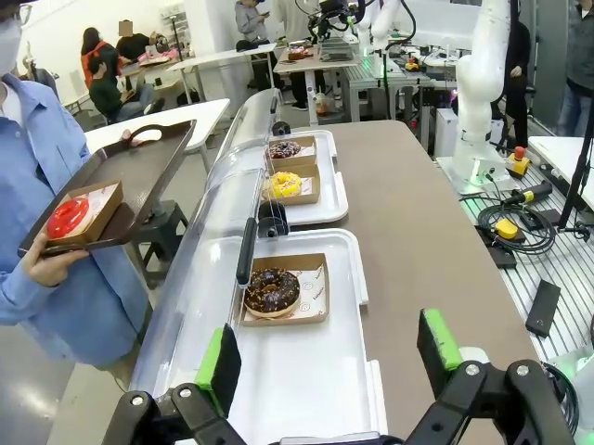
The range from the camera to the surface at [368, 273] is 22.0 inches.
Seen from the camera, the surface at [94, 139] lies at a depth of 57.7 inches.
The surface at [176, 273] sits 21.6 inches from the camera.
